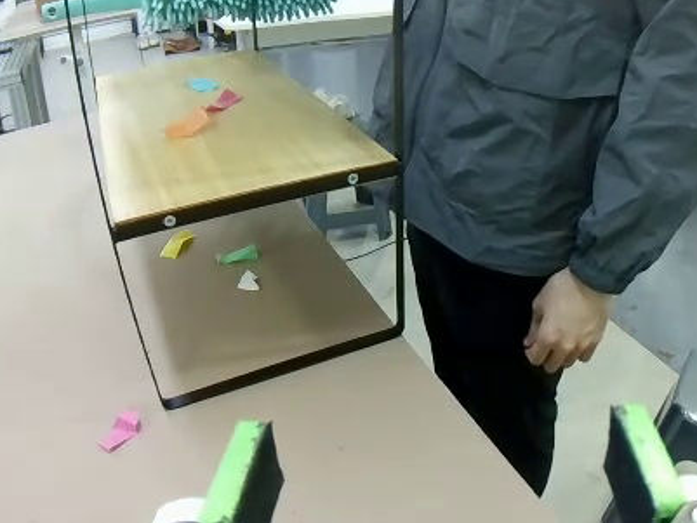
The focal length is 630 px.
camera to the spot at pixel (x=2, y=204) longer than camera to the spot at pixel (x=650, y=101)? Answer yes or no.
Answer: yes
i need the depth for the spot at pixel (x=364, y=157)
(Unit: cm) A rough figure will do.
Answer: 45
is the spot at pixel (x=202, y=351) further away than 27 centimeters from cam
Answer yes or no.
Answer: yes
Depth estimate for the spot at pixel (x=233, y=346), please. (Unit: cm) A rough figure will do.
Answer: 53
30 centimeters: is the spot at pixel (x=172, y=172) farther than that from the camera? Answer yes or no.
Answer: yes
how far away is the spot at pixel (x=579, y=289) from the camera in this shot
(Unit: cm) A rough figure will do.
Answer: 58
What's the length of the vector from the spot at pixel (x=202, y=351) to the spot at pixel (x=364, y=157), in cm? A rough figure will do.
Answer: 22
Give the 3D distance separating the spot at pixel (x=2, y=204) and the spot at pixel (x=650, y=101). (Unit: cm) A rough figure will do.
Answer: 81
